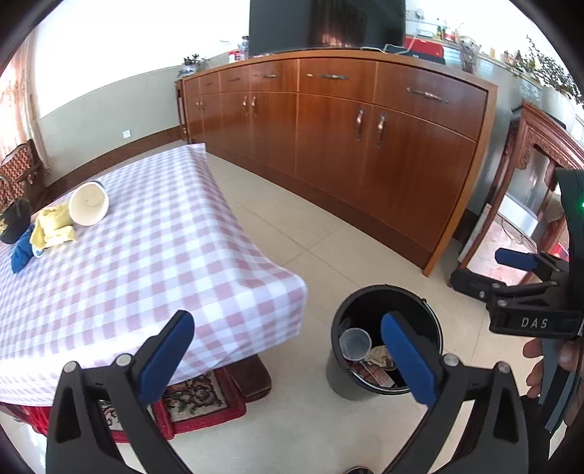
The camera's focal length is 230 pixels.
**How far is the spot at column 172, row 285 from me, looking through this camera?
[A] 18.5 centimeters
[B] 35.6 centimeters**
A

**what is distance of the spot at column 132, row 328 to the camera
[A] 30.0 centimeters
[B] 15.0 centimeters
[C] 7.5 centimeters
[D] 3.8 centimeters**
B

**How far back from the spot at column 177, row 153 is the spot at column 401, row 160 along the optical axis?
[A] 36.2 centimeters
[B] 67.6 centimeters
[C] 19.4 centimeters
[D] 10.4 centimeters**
C

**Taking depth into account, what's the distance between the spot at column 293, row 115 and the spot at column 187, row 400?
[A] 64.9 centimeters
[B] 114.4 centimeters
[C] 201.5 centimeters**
B

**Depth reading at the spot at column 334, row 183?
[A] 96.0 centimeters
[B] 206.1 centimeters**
A

